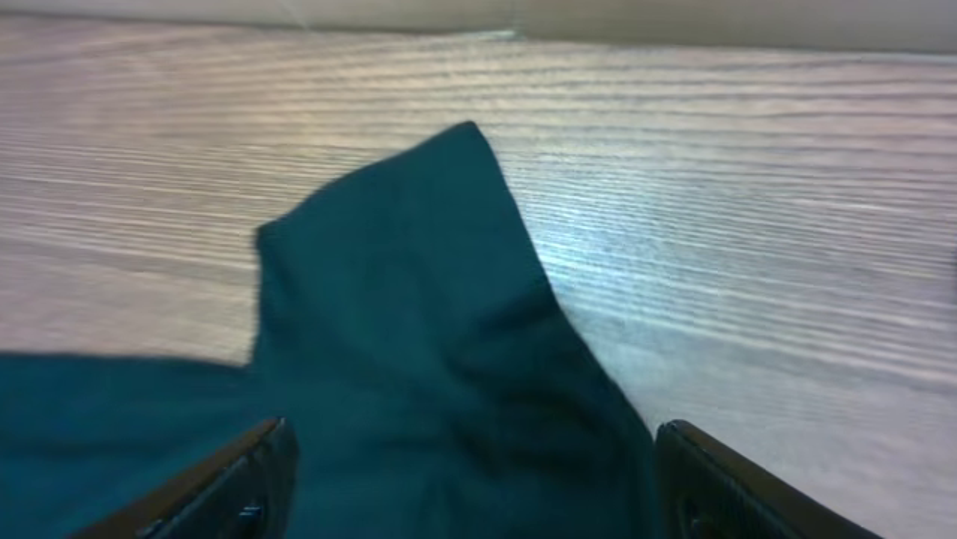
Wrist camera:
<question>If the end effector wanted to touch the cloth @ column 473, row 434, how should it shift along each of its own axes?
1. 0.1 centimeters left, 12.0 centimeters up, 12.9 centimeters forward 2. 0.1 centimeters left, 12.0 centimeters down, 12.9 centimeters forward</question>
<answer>2. 0.1 centimeters left, 12.0 centimeters down, 12.9 centimeters forward</answer>
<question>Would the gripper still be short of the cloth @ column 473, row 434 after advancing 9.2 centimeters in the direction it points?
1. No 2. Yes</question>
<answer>2. Yes</answer>
